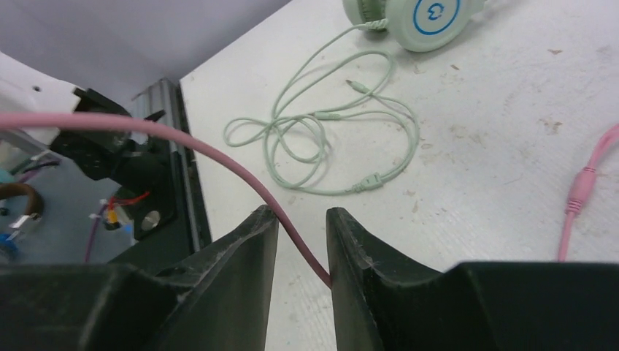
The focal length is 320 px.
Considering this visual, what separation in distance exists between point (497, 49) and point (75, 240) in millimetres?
641

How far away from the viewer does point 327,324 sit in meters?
0.270

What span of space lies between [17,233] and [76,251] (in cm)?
16.1

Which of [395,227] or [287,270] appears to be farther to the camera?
[287,270]

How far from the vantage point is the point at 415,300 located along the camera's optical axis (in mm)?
44

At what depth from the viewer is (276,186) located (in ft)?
1.248

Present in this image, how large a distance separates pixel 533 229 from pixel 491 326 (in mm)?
265

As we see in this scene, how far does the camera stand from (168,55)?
64.7 cm

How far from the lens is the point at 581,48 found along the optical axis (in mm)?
306

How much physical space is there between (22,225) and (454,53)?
0.725 meters

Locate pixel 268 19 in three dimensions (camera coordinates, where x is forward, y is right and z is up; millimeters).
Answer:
(626, -77, 308)

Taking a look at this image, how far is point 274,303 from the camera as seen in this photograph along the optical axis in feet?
0.983

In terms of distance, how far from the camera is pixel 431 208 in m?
0.285

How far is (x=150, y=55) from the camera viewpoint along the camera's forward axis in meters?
0.633

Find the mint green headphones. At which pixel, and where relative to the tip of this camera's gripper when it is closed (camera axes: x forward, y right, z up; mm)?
[416, 18], offset (198, 124, 191)

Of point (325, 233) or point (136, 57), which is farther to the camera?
point (136, 57)

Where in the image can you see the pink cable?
[219, 156]

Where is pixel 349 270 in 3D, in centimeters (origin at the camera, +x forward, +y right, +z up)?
(9.5, 1.3, -2.9)

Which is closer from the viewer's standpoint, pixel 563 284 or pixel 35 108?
pixel 563 284
